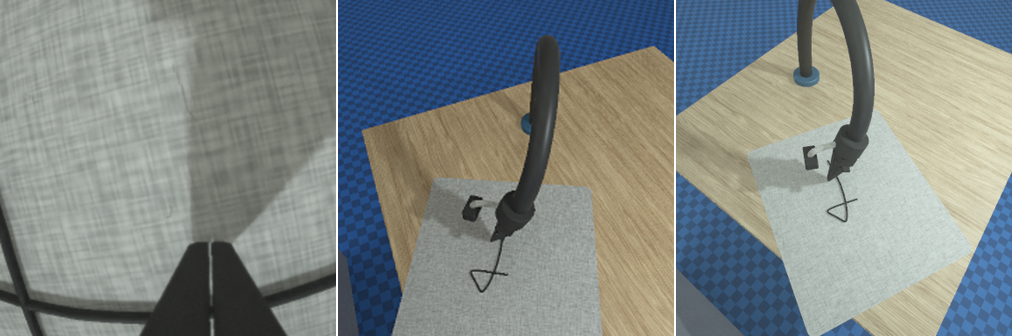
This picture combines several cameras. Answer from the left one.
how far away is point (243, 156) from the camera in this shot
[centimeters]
10 cm.
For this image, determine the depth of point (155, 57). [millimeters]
103 mm.
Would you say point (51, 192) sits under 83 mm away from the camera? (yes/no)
No.
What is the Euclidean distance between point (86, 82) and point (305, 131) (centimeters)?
8 cm.
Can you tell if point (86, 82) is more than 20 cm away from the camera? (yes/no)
No.
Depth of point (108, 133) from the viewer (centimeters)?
11 cm.
